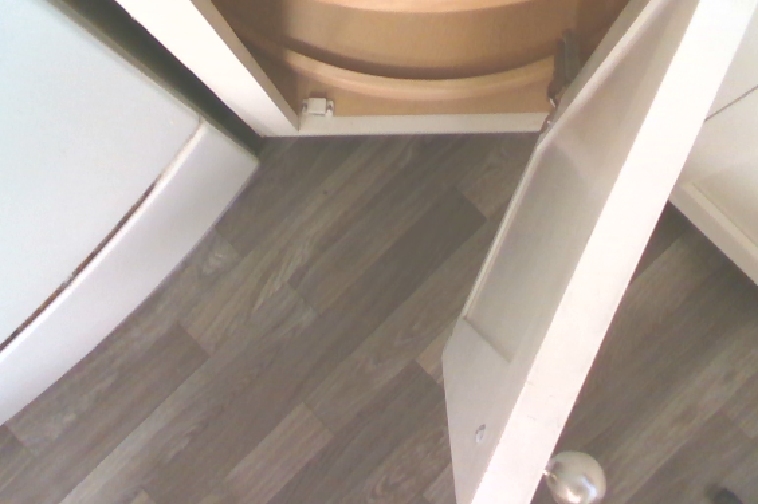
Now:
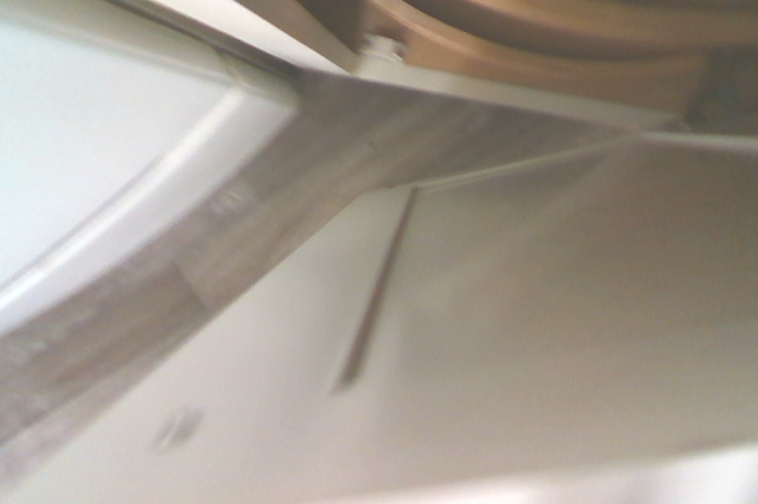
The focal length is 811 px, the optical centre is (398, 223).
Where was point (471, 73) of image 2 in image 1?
[388, 113]
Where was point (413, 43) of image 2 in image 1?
[338, 99]
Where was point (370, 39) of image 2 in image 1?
[308, 102]
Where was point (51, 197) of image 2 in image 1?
[77, 199]
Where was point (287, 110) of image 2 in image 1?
[251, 166]
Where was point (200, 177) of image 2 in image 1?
[187, 216]
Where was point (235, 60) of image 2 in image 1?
[200, 110]
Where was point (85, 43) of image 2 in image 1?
[95, 41]
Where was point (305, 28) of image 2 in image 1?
[242, 53]
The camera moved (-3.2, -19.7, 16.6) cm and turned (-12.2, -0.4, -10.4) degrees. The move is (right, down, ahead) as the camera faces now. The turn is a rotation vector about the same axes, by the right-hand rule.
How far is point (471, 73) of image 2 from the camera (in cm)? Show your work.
In image 1: (388, 113)
Lens distortion: small
With the camera's turn undone = (388, 113) rotated by (12.2, 0.4, 10.4) degrees = (431, -69)
Disparity in y = -69 - 73 = -142 px
Pixels from centre = -69 - 223 = -292 px
Depth = (focal length * move down - pixels from centre * move ahead) / disparity = (811 * (-19.7) - (-292) * 16.6) / (-142) = (-15976.7 - (-4847.2)) / (-142) = -11129.5 / (-142) = 78.4 cm
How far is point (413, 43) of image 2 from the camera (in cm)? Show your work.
In image 1: (338, 99)
Lens distortion: small
With the camera's turn undone = (338, 99) rotated by (12.2, 0.4, 10.4) degrees = (381, -95)
Disparity in y = -95 - 43 = -138 px
Pixels from centre = -95 - 223 = -318 px
Depth = (focal length * move down - pixels from centre * move ahead) / disparity = (811 * (-19.7) - (-318) * 16.6) / (-138) = (-15976.7 - (-5278.8)) / (-138) = -10697.9 / (-138) = 77.5 cm
